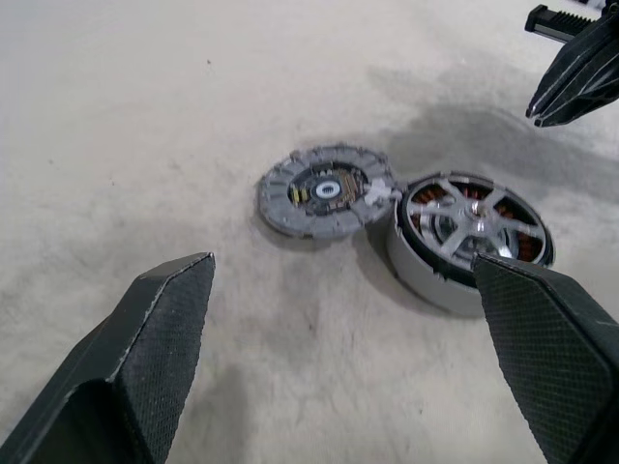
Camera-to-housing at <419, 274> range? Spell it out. Twenty centimetres.
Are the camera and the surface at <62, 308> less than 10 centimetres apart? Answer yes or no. No.
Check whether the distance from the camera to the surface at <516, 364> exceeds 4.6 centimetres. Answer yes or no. Yes.
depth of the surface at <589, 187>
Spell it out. Thirty centimetres.
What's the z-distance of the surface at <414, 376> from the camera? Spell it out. Nineteen centimetres.
